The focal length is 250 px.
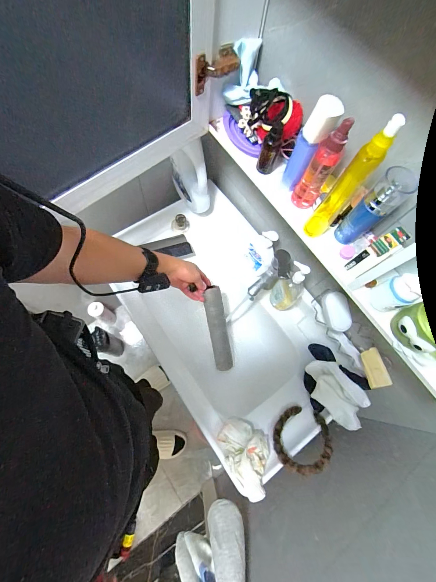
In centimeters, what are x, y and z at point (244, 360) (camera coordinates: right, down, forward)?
(8.4, 22.1, 81.0)

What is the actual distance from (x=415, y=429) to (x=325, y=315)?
40.6 cm

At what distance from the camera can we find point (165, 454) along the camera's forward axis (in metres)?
1.239

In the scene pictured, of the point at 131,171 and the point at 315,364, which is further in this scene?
the point at 315,364

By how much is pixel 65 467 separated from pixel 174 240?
0.678 metres

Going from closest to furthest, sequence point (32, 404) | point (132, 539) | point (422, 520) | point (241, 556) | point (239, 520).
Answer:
point (32, 404) < point (422, 520) < point (241, 556) < point (239, 520) < point (132, 539)

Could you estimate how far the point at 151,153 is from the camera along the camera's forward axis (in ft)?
1.600

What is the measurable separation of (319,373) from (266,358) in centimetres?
16.8

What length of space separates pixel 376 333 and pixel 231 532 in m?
0.650

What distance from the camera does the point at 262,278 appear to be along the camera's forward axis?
2.309ft

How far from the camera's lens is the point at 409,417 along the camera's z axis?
69.4 cm

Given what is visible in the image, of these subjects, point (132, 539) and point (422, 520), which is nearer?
point (422, 520)

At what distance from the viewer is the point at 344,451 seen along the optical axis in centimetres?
78.1

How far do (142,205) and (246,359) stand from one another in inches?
24.27

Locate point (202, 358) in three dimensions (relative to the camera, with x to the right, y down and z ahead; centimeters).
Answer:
(-5.0, 21.8, 81.7)

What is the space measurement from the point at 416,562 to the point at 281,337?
0.504 metres

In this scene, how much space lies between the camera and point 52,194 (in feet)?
1.330

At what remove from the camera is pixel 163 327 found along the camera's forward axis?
799mm

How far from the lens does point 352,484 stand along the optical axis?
2.163 feet

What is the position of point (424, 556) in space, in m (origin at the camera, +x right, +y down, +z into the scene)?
(0.343, 0.440, 0.423)

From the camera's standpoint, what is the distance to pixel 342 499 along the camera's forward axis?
64.2 centimetres

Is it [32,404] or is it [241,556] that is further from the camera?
[241,556]

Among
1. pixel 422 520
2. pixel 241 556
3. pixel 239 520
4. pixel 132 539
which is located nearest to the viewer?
pixel 422 520
